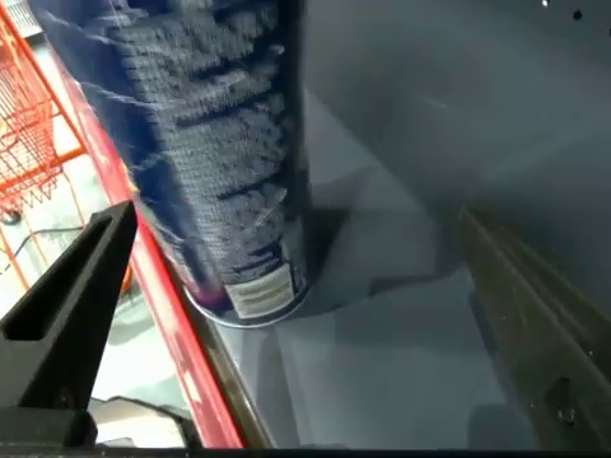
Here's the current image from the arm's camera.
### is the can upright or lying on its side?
Upright

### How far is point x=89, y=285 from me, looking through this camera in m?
0.085

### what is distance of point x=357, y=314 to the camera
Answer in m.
0.209

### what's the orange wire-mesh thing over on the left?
It looks like an orange wire shopping cart.

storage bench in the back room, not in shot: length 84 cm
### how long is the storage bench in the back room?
The storage bench is 84 cm long.

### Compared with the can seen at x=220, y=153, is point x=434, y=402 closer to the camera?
No.

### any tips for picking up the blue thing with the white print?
Grip it gently around the sides and lift straight up so it doesn't tip over the shelf edge.

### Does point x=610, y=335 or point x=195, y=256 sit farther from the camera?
point x=195, y=256

